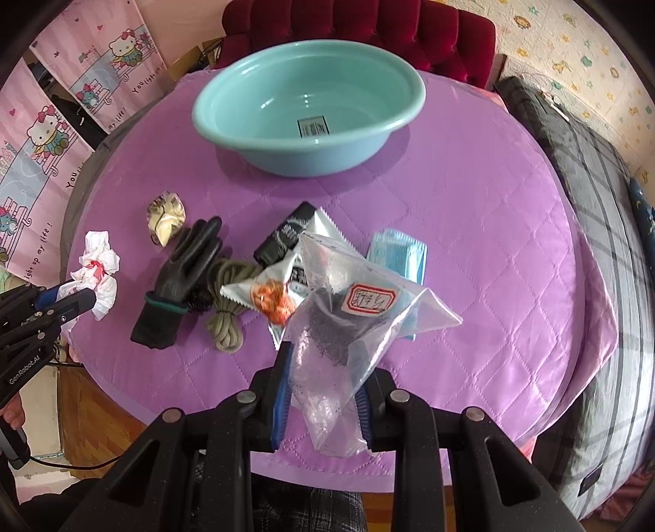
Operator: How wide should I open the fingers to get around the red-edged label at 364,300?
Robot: around 1.2cm
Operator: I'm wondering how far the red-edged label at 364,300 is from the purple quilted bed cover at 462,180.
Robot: around 25.9cm
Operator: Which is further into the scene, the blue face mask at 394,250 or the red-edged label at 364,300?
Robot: the blue face mask
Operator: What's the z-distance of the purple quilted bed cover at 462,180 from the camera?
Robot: around 25.7cm
